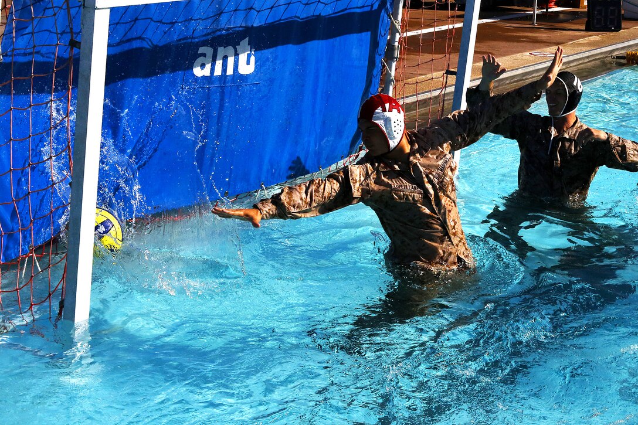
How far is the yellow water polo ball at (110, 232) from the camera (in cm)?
591.0
